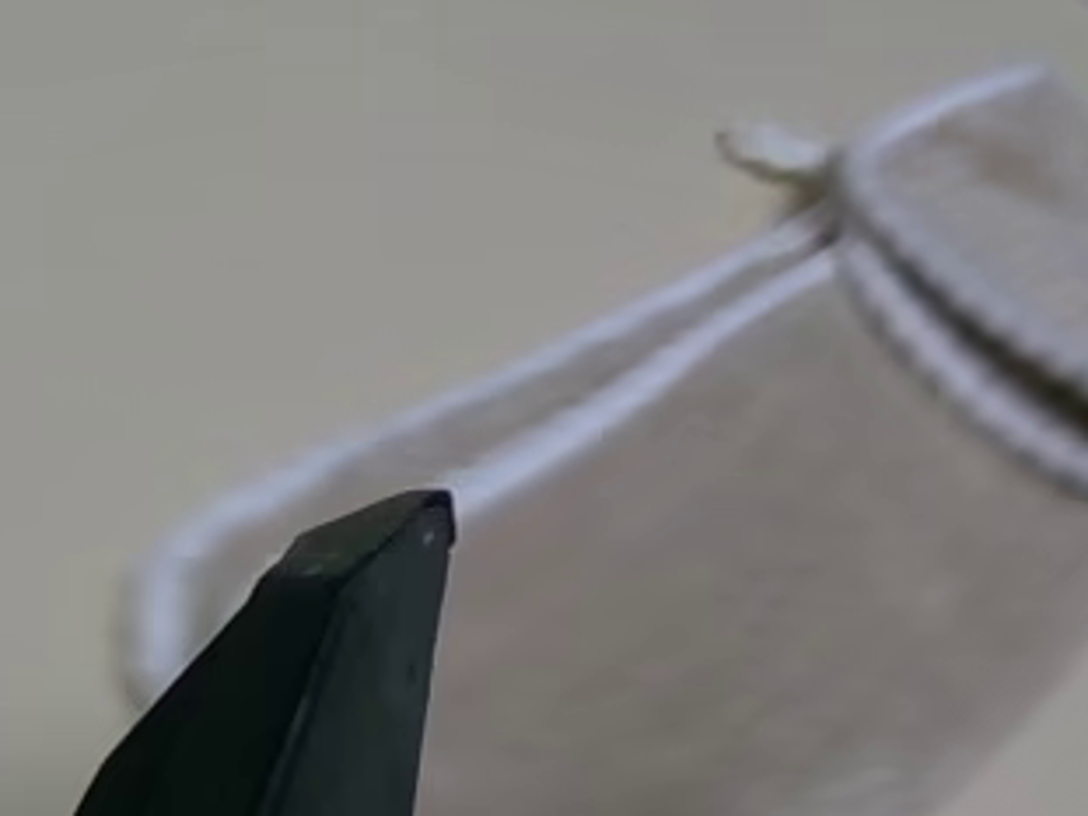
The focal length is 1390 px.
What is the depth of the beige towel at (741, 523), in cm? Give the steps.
Real size ~ 13.3 cm
Endpoints: (583, 334), (958, 782)
Apparent size = sqrt((958 - 583)**2 + (782 - 334)**2) = 584 px
Distance = focal length * real size / apparent size = 1390 * 13.3 / 584 = 31.7 cm
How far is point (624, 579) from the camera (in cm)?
28.8
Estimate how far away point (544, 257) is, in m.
0.345
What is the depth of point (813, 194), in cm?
40.7
